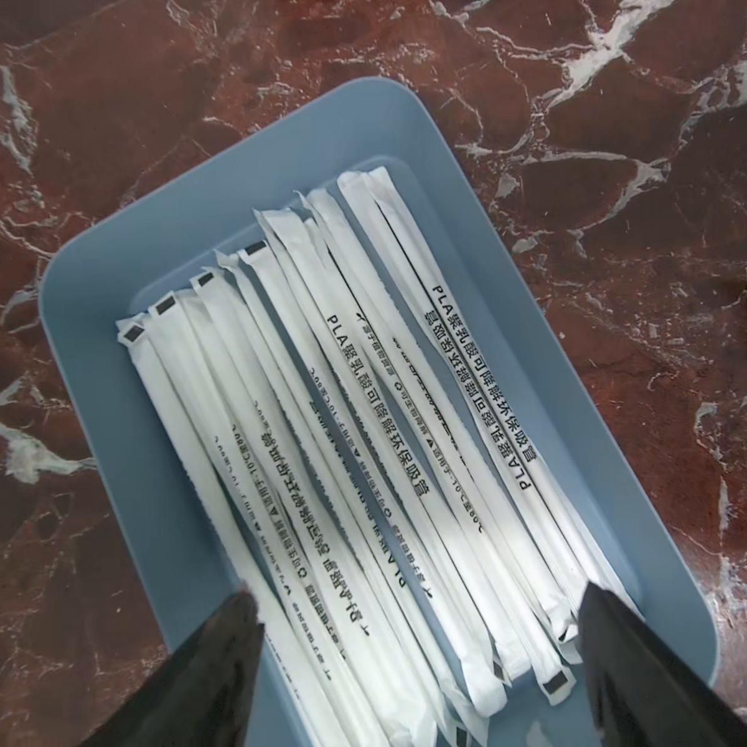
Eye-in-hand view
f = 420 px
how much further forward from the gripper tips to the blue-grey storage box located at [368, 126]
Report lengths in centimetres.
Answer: Around 17.0 cm to go.
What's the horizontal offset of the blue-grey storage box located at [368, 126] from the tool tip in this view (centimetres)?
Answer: Close to 2.5 cm left.
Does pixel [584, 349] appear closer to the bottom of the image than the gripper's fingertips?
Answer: No.
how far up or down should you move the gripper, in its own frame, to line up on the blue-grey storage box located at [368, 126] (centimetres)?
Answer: The gripper should go 9.5 cm up.
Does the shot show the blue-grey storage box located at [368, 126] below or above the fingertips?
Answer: In the shot, the blue-grey storage box located at [368, 126] is above the fingertips.
